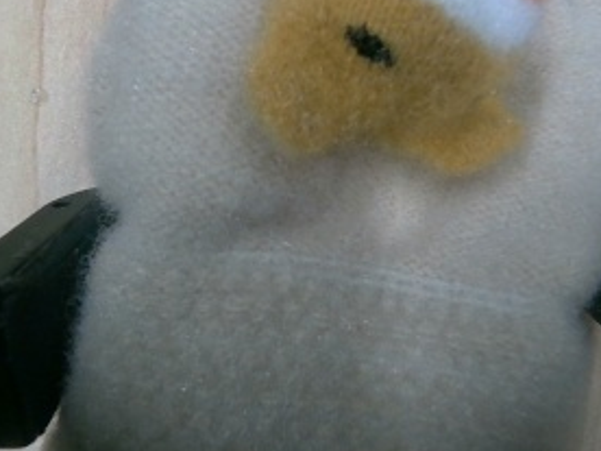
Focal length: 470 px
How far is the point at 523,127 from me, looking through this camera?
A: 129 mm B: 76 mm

B: 76 mm

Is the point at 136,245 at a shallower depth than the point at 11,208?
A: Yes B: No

A: Yes

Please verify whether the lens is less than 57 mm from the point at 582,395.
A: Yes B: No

B: No

